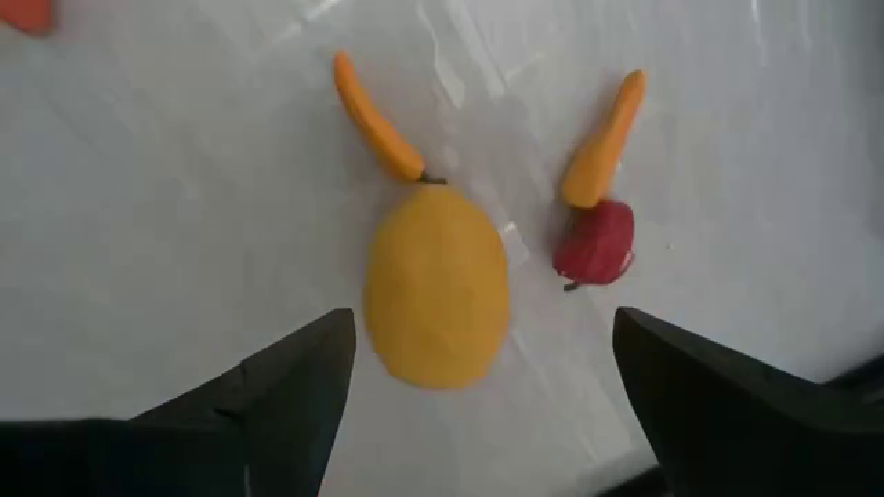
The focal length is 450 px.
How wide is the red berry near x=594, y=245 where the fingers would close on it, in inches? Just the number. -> 1.2
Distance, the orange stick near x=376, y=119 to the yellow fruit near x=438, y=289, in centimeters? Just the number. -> 6.6
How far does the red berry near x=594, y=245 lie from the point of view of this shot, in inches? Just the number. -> 7.1
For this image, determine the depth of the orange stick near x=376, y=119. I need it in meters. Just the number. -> 0.162
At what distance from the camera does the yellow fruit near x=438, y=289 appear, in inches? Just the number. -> 5.8
